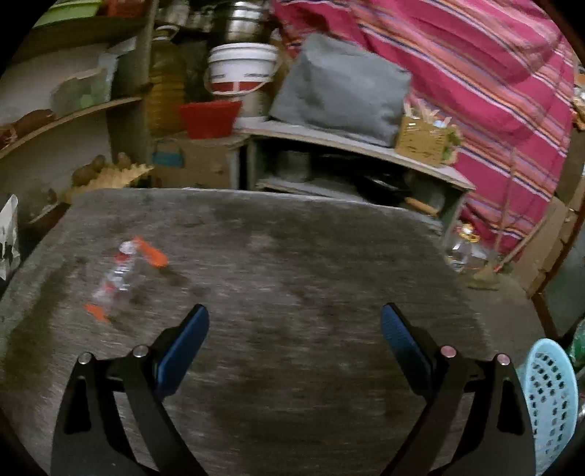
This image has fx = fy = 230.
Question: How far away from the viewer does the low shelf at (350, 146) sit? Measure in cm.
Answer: 60.2

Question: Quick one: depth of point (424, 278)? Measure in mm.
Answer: 252

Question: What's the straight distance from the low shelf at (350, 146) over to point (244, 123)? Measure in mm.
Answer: 426

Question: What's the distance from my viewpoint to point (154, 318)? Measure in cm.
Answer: 17.8

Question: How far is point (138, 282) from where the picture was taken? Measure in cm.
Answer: 20.7

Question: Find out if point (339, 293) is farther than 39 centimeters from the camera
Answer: No.

